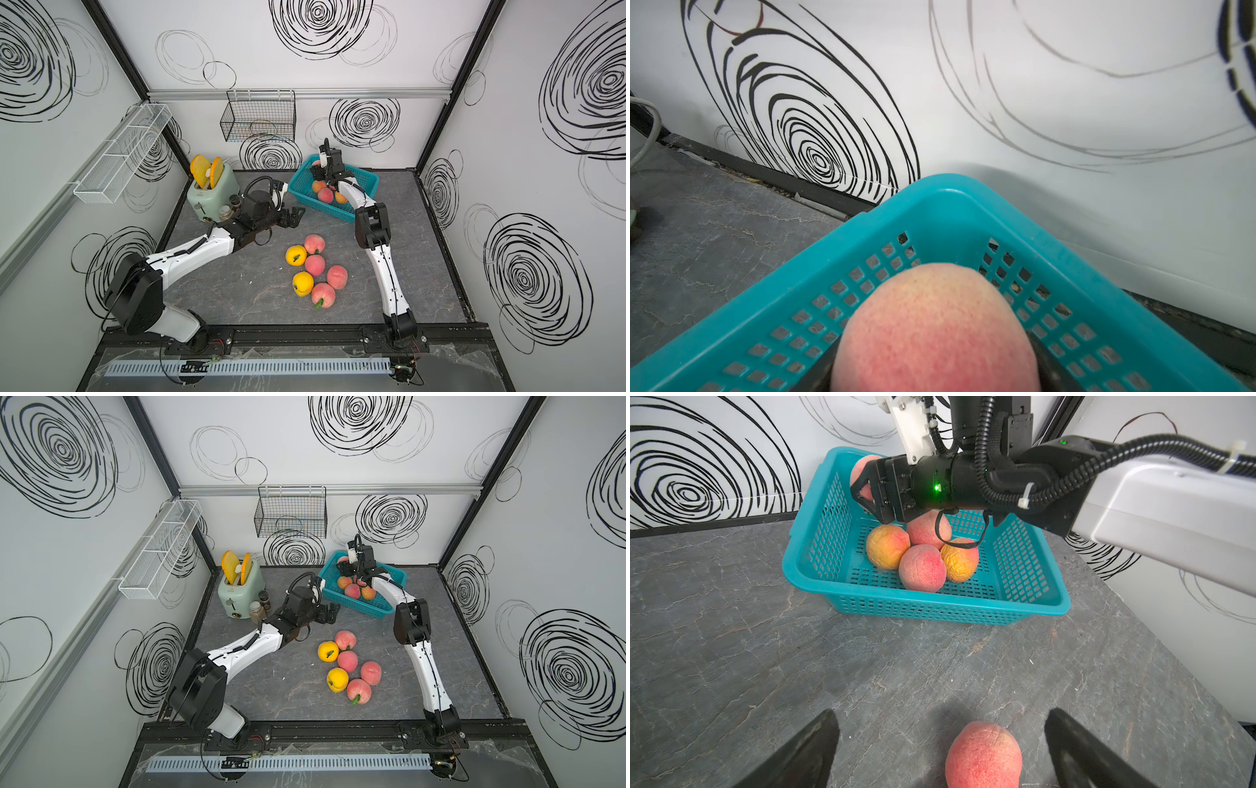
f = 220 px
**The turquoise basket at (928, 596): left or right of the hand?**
left

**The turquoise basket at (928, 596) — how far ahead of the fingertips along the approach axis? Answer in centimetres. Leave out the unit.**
15

